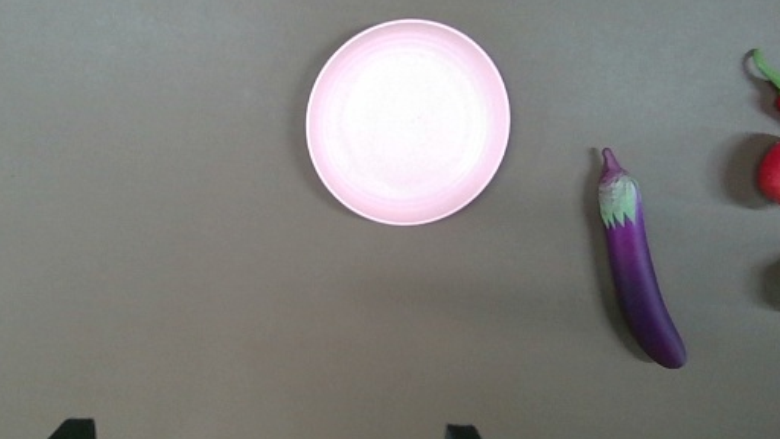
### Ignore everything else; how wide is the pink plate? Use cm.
19.8 cm

